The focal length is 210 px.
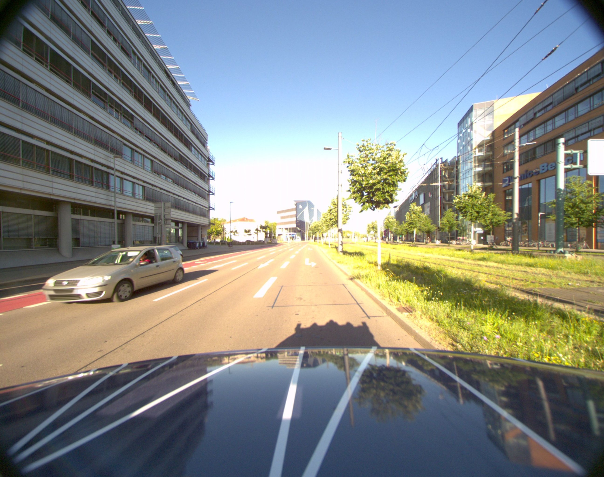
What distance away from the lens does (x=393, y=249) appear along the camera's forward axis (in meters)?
28.2

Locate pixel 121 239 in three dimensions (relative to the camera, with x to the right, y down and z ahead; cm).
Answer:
(-1749, -18, 2036)

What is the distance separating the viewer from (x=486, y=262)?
47.1ft

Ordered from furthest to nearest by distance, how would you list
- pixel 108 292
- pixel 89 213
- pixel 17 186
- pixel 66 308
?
pixel 89 213 > pixel 17 186 > pixel 66 308 > pixel 108 292

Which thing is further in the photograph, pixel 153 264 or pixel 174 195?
pixel 174 195

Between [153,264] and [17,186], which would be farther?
[17,186]

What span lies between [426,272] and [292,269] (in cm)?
642

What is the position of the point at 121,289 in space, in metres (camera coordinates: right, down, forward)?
(-4.88, 1.32, 5.71)

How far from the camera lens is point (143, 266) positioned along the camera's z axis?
7.09 metres

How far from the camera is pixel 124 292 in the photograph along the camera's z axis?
5816 millimetres

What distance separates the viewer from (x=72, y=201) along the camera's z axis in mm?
14717

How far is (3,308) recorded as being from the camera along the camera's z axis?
5.97 m

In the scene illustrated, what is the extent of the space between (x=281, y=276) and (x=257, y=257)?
35.4ft

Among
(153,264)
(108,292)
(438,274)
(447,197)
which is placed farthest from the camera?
(447,197)

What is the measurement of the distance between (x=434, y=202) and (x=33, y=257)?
76084 mm

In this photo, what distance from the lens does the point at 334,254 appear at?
17.0 meters

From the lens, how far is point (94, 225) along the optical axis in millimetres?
17592

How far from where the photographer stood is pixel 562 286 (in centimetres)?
754

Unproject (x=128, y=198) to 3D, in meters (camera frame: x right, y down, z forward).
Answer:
(-16.28, -3.91, 19.72)

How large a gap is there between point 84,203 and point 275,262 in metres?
14.7

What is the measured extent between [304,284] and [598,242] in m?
39.3

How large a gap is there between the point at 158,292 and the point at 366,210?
8.32 meters

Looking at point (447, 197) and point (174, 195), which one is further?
point (447, 197)
